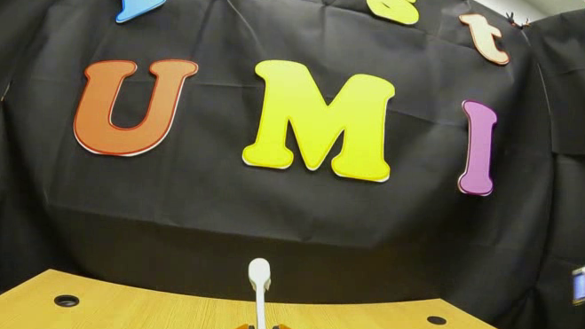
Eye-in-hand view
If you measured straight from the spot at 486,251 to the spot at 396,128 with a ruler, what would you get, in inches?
17.3

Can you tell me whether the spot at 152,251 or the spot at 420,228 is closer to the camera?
spot at 152,251

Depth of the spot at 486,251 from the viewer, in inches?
23.5

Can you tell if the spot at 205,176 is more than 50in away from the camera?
No.

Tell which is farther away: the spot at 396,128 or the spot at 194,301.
spot at 396,128

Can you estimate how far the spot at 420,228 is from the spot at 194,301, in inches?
21.0

